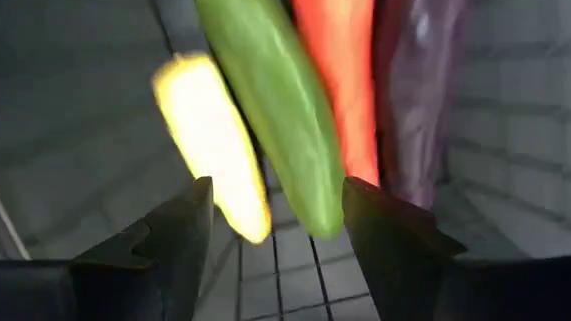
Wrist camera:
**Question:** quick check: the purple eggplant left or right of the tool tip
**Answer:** right

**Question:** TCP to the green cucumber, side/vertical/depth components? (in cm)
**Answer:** 0cm to the left, 1cm up, 7cm forward

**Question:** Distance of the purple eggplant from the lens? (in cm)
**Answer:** approximately 17cm

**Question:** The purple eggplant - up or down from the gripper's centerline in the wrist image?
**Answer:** up

